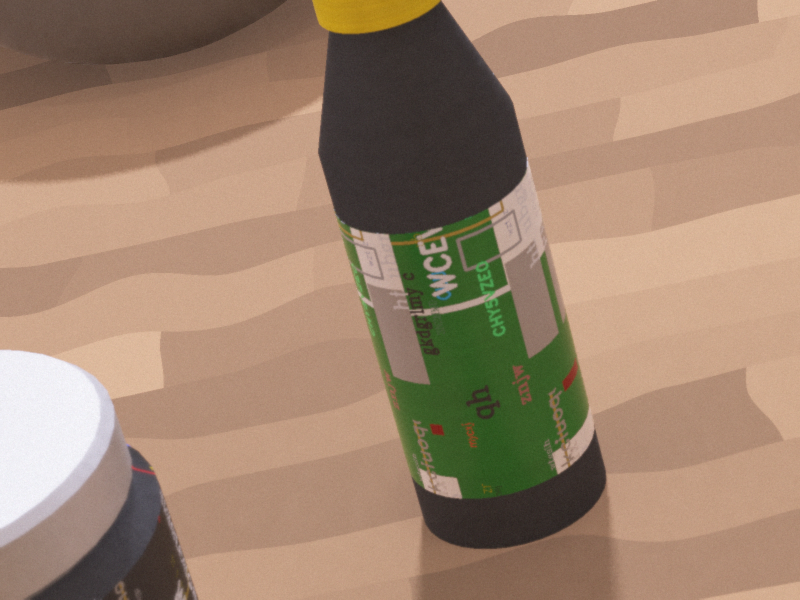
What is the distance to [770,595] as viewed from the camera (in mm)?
693

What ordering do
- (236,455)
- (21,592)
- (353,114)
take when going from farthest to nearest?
(236,455), (353,114), (21,592)

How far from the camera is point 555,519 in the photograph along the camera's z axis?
0.734 meters

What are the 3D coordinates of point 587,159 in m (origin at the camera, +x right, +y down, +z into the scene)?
(0.056, -0.042, 0.903)

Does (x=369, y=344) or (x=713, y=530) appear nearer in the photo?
(x=713, y=530)

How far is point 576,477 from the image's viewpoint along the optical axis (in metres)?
0.735

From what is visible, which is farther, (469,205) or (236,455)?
(236,455)

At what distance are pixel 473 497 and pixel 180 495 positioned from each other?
0.098 meters

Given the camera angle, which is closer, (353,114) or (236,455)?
(353,114)

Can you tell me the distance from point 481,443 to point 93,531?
0.216 m

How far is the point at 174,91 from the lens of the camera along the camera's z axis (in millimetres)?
1020

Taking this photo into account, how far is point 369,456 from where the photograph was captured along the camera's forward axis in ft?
2.583

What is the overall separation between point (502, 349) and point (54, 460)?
0.209 metres

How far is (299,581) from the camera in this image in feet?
2.444

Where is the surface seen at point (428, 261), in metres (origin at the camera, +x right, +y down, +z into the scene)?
(0.007, -0.009, 0.697)

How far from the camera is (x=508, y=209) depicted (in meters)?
0.699

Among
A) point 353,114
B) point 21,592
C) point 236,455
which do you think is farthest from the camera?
point 236,455

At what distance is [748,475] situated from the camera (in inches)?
29.02

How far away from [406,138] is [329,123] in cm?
2.1

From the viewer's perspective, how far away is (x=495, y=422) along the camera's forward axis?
0.718 meters

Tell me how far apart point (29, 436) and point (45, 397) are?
1.3cm

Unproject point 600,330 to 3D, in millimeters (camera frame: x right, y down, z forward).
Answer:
(54, 8, 814)
